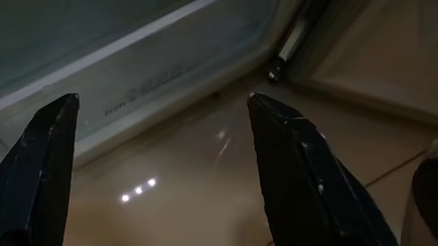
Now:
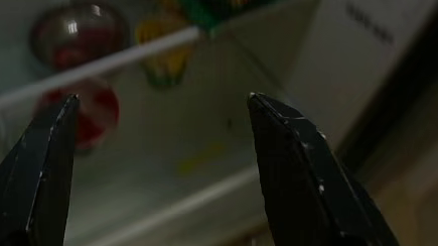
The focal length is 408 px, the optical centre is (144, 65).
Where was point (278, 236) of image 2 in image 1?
on the gripper
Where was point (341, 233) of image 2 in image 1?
on the gripper
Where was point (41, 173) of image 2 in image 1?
on the gripper
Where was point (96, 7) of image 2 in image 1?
out of view
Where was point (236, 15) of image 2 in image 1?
out of view
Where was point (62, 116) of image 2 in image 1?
on the gripper
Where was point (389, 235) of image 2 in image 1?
on the gripper
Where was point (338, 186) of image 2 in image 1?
on the gripper
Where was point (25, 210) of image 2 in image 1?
on the gripper
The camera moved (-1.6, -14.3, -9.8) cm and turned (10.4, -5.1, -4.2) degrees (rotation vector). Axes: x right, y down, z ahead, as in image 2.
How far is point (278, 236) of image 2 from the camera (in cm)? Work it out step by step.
In image 1: it moves with the camera, so can't triangulate
Estimated depth ≈ 9.0 cm
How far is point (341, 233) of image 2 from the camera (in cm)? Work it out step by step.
In image 1: it moves with the camera, so can't triangulate
Estimated depth ≈ 6.6 cm
